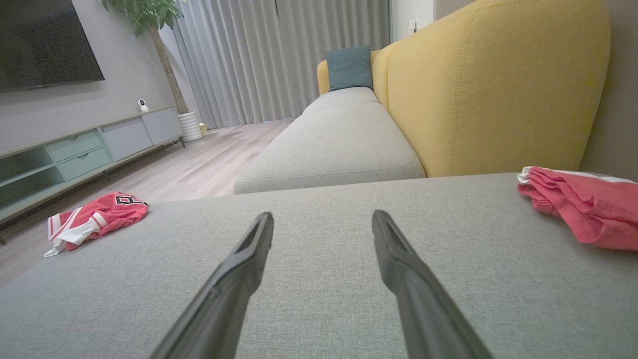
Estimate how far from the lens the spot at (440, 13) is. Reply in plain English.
Somewhere near 1.430 m.

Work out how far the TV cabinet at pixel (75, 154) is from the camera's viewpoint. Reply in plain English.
Its depth is about 1.872 m.

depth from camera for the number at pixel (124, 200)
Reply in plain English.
Looks like 0.532 m.

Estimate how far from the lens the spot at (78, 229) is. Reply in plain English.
Its depth is about 0.450 m.

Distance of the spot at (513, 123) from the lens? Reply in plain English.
The depth is 0.495 m.

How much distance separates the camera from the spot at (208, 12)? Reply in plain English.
3.302 m, roughly.

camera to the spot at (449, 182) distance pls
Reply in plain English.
About 0.433 m.

